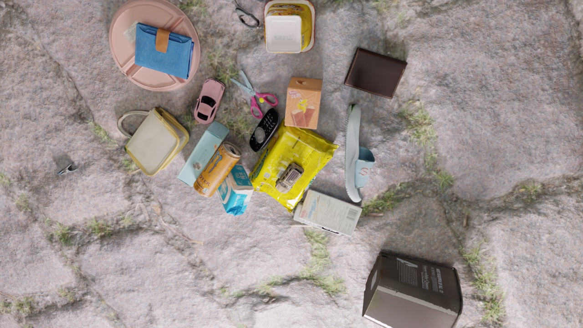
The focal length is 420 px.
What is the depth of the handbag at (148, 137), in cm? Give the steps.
Opposite edges: (125, 112), (170, 162)
Real span across the line of sight ≈ 17.7 cm
Apparent span = √((170 − 125)² + (162 − 112)²) = 67 px
Depth = focal length × real span ÷ apparent span = 420 × 17.7 ÷ 67 = 111.0 cm
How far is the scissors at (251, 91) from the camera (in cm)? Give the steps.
Opposite edges: (240, 69), (272, 106)
Real span across the line of sight ≈ 12.3 cm
Apparent span = √((272 − 240)² + (106 − 69)²) = 49 px
Depth = focal length × real span ÷ apparent span = 420 × 12.3 ÷ 49 = 105.4 cm
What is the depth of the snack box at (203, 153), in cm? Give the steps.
Opposite edges: (222, 124), (183, 182)
Real span across the line of sight ≈ 18.4 cm
Apparent span = √((222 − 183)² + (182 − 124)²) = 70 px
Depth = focal length × real span ÷ apparent span = 420 × 18.4 ÷ 70 = 110.4 cm
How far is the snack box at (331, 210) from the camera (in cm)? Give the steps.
Opposite edges: (298, 203), (356, 224)
Real span across the line of sight ≈ 17.0 cm
Apparent span = √((356 − 298)² + (224 − 203)²) = 62 px
Depth = focal length × real span ÷ apparent span = 420 × 17.0 ÷ 62 = 115.2 cm
